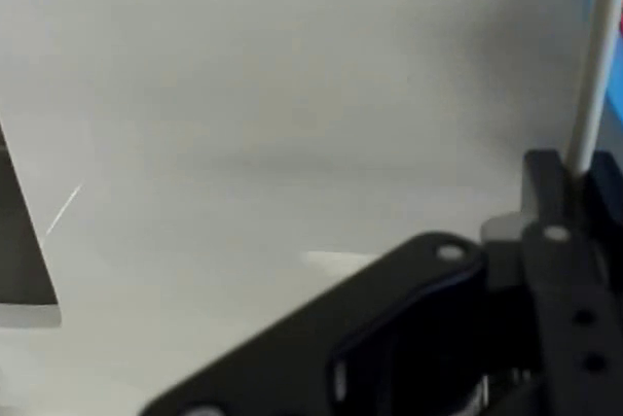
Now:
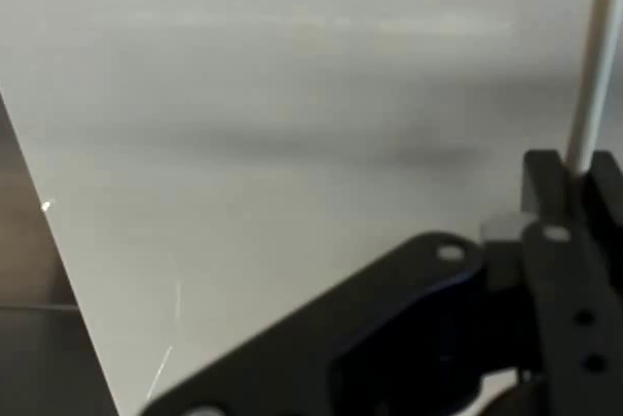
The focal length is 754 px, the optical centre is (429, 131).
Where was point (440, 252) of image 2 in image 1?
on the gripper
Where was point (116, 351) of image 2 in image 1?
[8, 94]
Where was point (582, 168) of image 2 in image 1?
on the gripper
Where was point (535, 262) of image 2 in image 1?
on the gripper
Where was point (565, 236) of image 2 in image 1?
on the gripper
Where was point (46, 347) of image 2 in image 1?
out of view
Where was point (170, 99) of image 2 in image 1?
out of view
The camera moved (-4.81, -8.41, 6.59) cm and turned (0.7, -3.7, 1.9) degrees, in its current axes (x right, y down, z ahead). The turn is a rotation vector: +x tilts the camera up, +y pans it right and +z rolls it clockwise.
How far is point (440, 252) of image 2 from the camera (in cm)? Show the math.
Same point in image 1: it moves with the camera, so can't triangulate
Estimated depth: about 11.9 cm
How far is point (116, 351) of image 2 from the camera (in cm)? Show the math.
Same point in image 1: (8, 94)
Lens distortion: small
Without the rotation = (8, 94) rotated by (-0.7, 3.7, -1.9) degrees = (69, 117)
Disparity in y = 117 - 351 = -234 px
Pixels from centre = 117 - 131 = -14 px
Depth = (focal length * move down - pixels from centre * move ahead) / disparity = (754 * (-8.41) - (-14) * 6.59) / (-234) = (-6341.14 - (-92.26)) / (-234) = -6248.88 / (-234) = 26.7 cm
